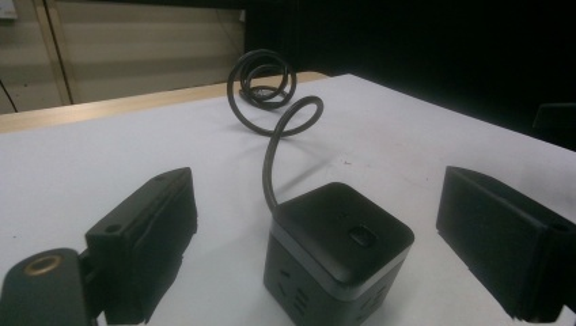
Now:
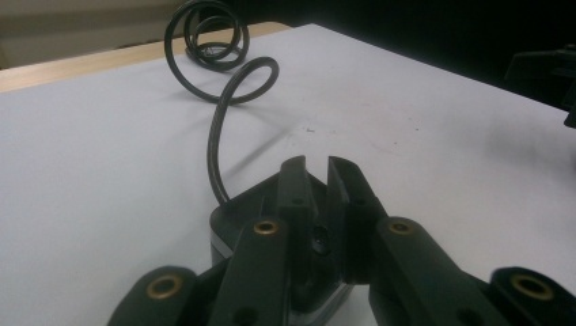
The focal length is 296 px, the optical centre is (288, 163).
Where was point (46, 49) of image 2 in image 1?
[112, 89]
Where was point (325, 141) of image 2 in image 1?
[360, 173]
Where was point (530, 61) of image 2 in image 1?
[557, 110]
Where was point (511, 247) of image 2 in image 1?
hidden
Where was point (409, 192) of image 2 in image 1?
hidden
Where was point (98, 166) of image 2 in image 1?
hidden
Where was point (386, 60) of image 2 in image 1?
[418, 107]
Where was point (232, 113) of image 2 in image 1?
[279, 144]
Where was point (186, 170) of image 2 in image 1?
[240, 187]
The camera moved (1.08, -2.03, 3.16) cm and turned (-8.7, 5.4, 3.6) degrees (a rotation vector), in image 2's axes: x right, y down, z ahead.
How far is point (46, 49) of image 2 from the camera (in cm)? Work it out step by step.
Same point in image 1: (112, 89)
Lens distortion: small
Without the rotation = (112, 89) rotated by (8.7, -5.4, -3.6) degrees = (55, 46)
Shift in x = 55 − 46 = 9 px, too small to triangulate
Depth ≈ 116.9 cm
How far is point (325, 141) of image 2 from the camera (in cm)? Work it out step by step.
Same point in image 1: (360, 173)
Lens distortion: small
Without the rotation = (360, 173) rotated by (8.7, -5.4, -3.6) degrees = (330, 124)
Shift in y = 124 − 141 = -17 px
Pixels from centre = 124 − 163 = -39 px
Depth = (focal length × move down − pixels from centre × move ahead) ÷ shift = (296 × (-2.03) − (-39) × 3.16) ÷ (-17) = (-600.88 − (-123.24)) ÷ (-17) = -477.64 ÷ (-17) = 28.1 cm
